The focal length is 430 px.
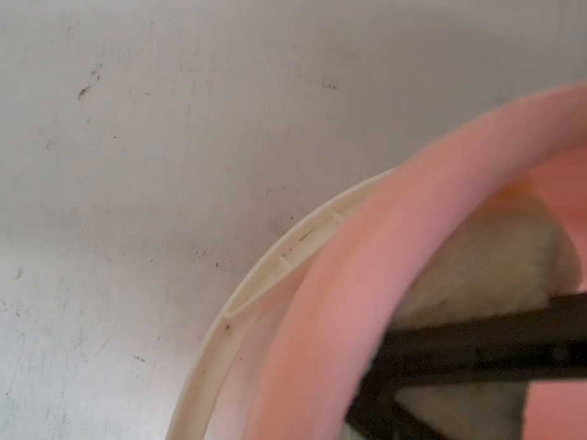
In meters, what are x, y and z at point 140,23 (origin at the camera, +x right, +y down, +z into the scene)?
(-0.100, -0.119, 0.274)

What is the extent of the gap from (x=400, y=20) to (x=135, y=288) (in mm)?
265

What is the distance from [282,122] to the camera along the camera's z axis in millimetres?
289

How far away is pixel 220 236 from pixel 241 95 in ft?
0.296

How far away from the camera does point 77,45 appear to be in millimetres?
259

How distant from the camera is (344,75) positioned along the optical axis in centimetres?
31.1

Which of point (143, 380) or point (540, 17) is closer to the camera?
point (143, 380)

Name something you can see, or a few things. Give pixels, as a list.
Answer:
- bucket (275, 386)

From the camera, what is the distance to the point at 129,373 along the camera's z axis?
0.759 feet

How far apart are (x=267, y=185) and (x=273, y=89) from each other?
64mm

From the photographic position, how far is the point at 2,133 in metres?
0.236

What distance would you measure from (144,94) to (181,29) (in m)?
0.051

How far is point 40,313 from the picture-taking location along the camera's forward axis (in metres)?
0.224

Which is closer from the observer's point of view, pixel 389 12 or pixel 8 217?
pixel 8 217

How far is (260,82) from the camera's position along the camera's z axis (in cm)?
29.1

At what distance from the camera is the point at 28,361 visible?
0.218m

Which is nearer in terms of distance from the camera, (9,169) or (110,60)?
(9,169)

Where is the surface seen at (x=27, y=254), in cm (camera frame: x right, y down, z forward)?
(-14.9, 1.8, 22.8)
